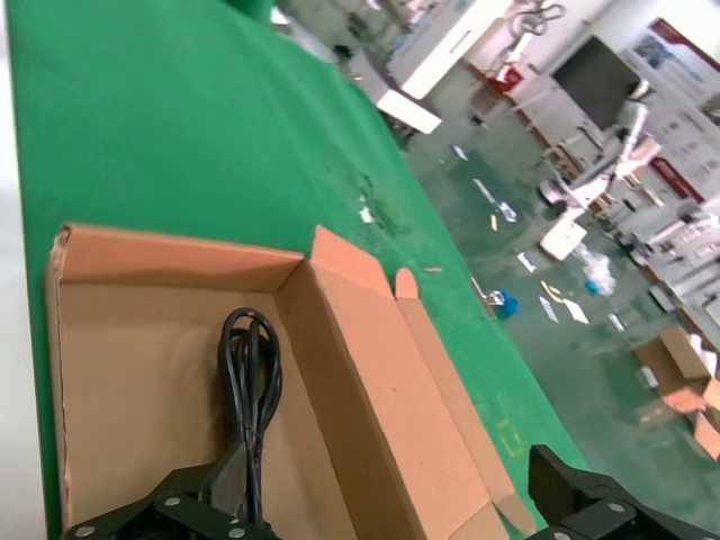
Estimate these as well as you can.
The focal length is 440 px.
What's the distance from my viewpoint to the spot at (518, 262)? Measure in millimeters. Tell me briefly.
The distance between the lens and the spot at (518, 262) is 3257 millimeters.
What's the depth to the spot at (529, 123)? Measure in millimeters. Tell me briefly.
In this image, the depth of the spot at (529, 123) is roughly 7484 millimeters.
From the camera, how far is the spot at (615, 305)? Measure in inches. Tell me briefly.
The distance between the lens and the spot at (615, 305) is 174.0 inches.
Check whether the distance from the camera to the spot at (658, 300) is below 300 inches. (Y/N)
Y
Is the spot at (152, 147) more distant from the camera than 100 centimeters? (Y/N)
N
